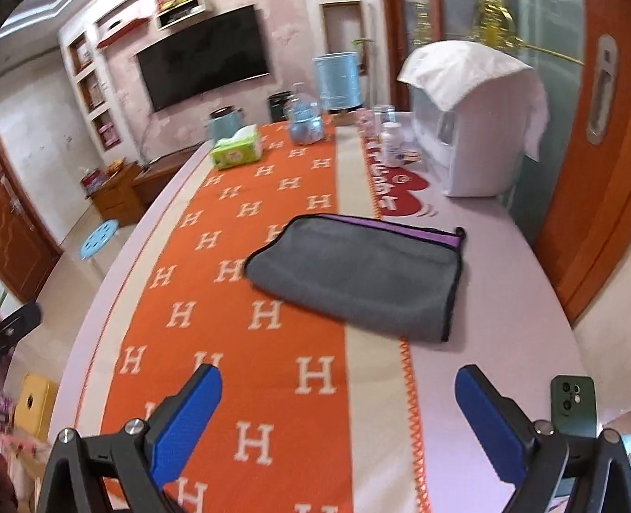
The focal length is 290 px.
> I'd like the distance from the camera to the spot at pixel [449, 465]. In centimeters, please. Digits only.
20.1
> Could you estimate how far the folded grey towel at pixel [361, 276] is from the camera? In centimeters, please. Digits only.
38.6
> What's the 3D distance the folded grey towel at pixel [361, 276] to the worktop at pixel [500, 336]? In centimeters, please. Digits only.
20.6
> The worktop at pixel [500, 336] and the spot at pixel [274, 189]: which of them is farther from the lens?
spot at pixel [274, 189]
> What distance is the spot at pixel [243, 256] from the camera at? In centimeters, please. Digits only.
47.5
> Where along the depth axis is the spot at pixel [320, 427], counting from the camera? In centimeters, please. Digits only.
25.9
